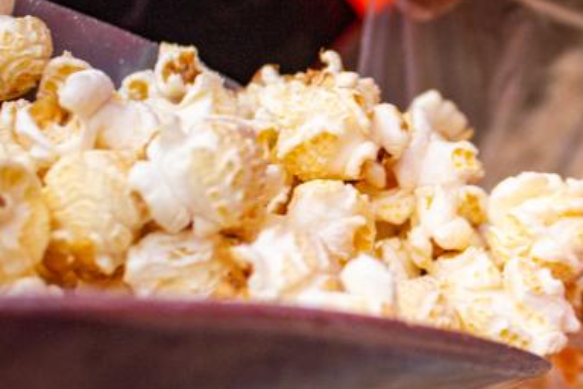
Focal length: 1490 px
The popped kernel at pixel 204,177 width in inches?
1.1 inches.

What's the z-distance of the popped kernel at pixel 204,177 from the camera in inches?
11.4 inches.

